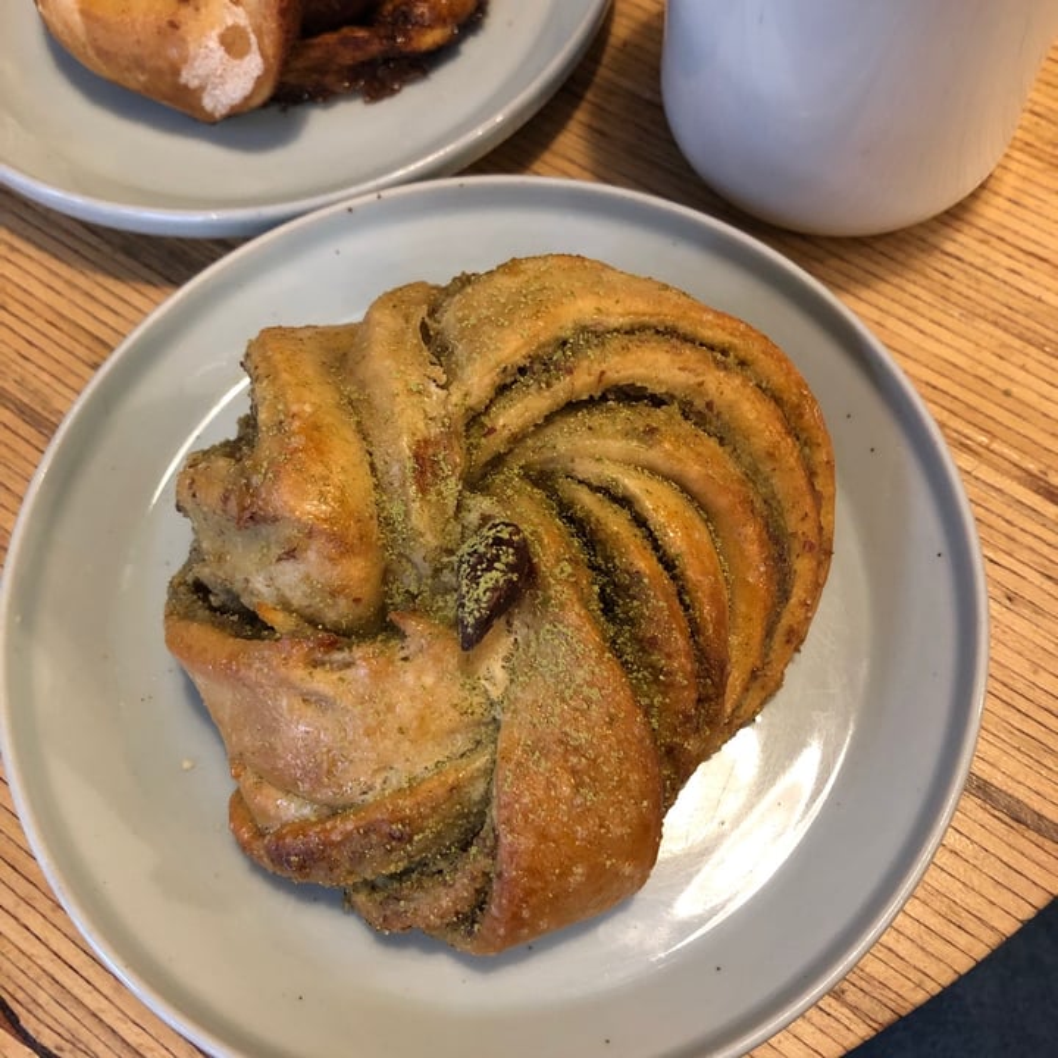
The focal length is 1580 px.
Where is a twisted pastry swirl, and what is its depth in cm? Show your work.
Pixel: (495, 585)
Opposite edges: (284, 873), (701, 309)
Span in the image = √((701 − 284)² + (873 − 309)²) = 701 px
Physical span ≈ 12.5 cm
Distance from the camera = focal length × physical span / span in the image = 1580 × 12.5 / 701 = 28.2 cm
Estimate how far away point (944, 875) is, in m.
0.314
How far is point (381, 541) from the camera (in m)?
0.280
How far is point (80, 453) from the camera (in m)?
0.339
